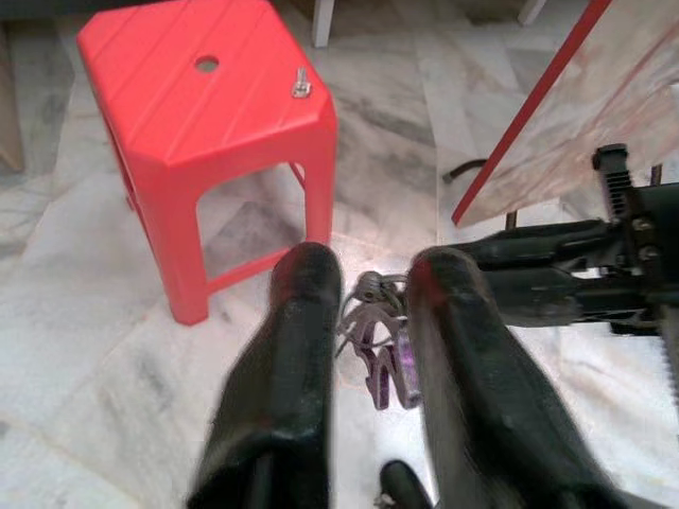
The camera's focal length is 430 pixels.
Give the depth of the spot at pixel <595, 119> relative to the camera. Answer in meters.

Around 0.583 m.

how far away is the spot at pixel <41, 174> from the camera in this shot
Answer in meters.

Around 0.920 m.

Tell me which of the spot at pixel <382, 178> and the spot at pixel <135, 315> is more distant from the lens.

The spot at pixel <382, 178>.

